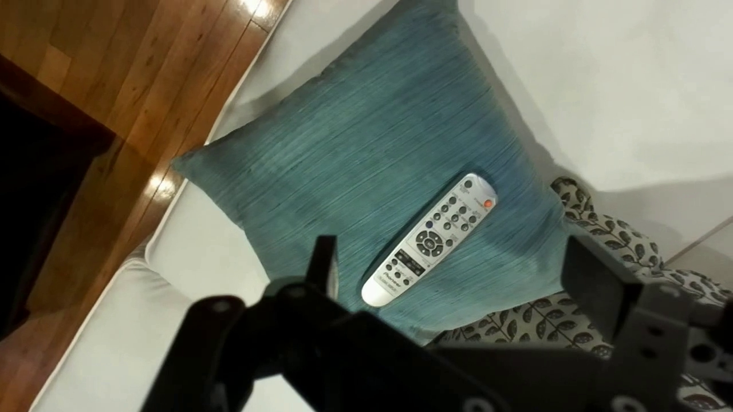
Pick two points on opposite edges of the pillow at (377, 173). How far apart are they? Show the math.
True size ≈ 30.1 cm
Edges: (311, 79), (479, 317)
Size in the image = √((479 - 311)² + (317 - 79)²) = 291 px
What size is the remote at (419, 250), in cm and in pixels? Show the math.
True size ≈ 16.8 cm
Edges: (367, 303), (487, 182)
Size in the image = √((487 - 367)² + (303 - 182)²) = 170 px
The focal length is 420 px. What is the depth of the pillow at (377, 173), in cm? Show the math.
Distance from the camera = focal length · true size / size in the image = 420 · 30.1 / 291 = 43.4 cm
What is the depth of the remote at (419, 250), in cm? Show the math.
Distance from the camera = focal length · true size / size in the image = 420 · 16.8 / 170 = 41.5 cm
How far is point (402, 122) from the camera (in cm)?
40.0
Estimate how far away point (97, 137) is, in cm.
109.0
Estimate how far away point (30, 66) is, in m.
1.053
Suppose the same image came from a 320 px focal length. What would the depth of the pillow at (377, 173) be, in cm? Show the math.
Distance from the camera = focal length · true size / size in the image = 320 · 30.1 / 291 = 33.1 cm
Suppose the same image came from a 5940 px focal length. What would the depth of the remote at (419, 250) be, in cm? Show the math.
Distance from the camera = focal length · true size / size in the image = 5940 · 16.8 / 170 = 587.0 cm
